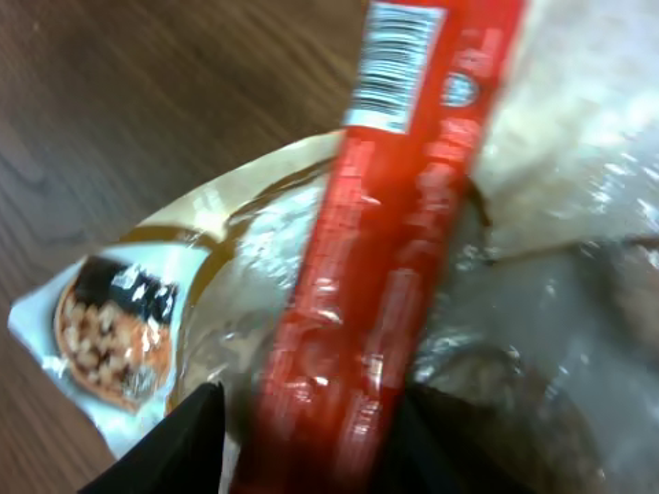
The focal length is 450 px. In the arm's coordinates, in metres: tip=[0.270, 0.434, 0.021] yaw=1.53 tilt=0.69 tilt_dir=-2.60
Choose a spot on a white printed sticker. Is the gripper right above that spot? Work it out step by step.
White printed sticker: pixel (401, 25)
Spot straight below the gripper: (312, 408)
Gap right in the image ~ 0.021 m
Gap up in the image ~ 0.084 m
Image right, in the arm's axes = (cos(yaw), sin(yaw)) = (cos(1.53), sin(1.53)) = (0.041, 0.999)
Image up, in the arm's axes = (-sin(yaw), cos(yaw)) = (-0.999, 0.041)
Move = gap right * image right + gap up * image up = 0.021 * (0.041, 0.999) + 0.084 * (-0.999, 0.041) = (-0.083, 0.024) m
New position = tip + move = (0.270, 0.434) + (-0.083, 0.024) = (0.187, 0.458) m
Length of the move = sqrt((-0.083)**2 + 0.024**2) = 0.086 m
Lined up (within 0.02 m)? 0.086 >= 0.02, so no
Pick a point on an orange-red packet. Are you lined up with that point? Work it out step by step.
Orange-red packet: pixel (437, 41)
Spot straight below the gripper: (312, 408)
Gap right in the image ~ 0.028 m
Gap up in the image ~ 0.079 m
Image right, in the arm's axes = (cos(yaw), sin(yaw)) = (cos(1.53), sin(1.53)) = (0.041, 0.999)
Image up, in the arm's axes = (-sin(yaw), cos(yaw)) = (-0.999, 0.041)
Move = gap right * image right + gap up * image up = 0.028 * (0.041, 0.999) + 0.079 * (-0.999, 0.041) = (-0.078, 0.031) m
New position = tip + move = (0.270, 0.434) + (-0.078, 0.031) = (0.192, 0.465) m
Length of the move = sqrt((-0.078)**2 + 0.031**2) = 0.084 m
Lined up (within 0.02 m)? 0.084 >= 0.02, so no
